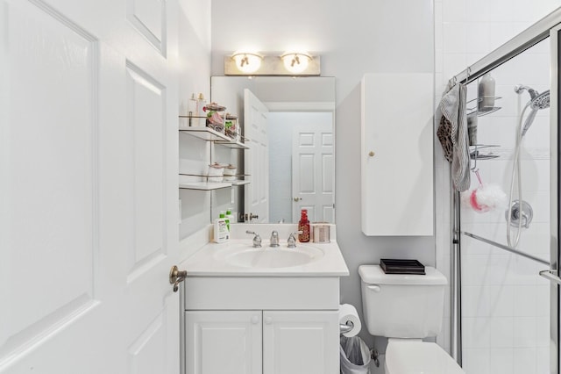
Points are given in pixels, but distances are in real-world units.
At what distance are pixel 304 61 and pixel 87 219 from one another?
1631 millimetres

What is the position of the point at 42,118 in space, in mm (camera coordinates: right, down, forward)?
(-376, -107, 523)

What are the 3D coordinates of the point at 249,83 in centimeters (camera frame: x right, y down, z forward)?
(-19, -62, 199)

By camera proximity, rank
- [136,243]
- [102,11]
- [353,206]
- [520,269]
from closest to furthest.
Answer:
[102,11] < [136,243] < [520,269] < [353,206]

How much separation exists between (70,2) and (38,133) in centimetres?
25

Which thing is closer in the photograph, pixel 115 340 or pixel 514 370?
pixel 115 340

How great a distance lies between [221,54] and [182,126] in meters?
0.80

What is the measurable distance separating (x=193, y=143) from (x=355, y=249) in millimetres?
1112

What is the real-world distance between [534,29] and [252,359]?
1665mm

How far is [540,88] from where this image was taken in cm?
139

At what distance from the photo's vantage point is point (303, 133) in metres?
1.96

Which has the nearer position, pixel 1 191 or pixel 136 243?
pixel 1 191

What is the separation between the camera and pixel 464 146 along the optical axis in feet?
5.40

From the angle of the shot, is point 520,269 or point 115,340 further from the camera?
point 520,269

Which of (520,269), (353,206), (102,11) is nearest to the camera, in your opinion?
(102,11)

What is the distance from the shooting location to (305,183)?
6.45 ft

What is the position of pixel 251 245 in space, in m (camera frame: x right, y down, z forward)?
(-0.16, 0.32, 1.84)

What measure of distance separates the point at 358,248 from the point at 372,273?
8.0 inches

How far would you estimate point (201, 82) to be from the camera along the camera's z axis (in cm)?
181

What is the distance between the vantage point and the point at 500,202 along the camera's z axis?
1616 millimetres

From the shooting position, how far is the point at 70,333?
587 millimetres

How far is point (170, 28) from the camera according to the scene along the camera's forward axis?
3.48 ft

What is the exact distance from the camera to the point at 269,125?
1.97 meters
